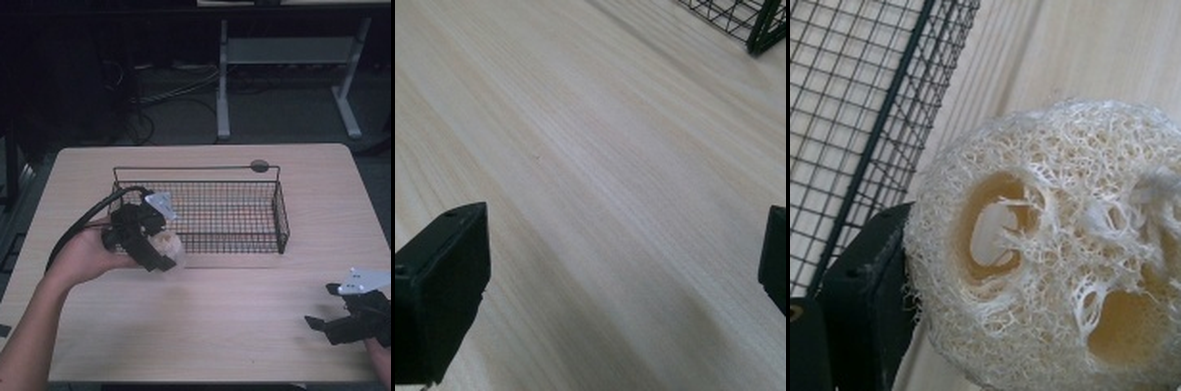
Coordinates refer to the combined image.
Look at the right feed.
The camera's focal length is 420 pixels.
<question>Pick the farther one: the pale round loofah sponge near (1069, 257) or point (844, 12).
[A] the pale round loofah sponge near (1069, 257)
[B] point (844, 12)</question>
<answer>[B]</answer>
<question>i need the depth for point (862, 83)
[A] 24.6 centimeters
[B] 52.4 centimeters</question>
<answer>[A]</answer>
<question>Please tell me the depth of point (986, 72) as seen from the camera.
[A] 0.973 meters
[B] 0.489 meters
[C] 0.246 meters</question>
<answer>[C]</answer>
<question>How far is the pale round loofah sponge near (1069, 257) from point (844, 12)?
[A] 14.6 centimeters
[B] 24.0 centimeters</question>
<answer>[B]</answer>
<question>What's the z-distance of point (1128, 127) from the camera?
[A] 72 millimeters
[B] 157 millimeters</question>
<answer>[A]</answer>
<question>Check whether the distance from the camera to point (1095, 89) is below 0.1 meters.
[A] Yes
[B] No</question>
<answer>[B]</answer>
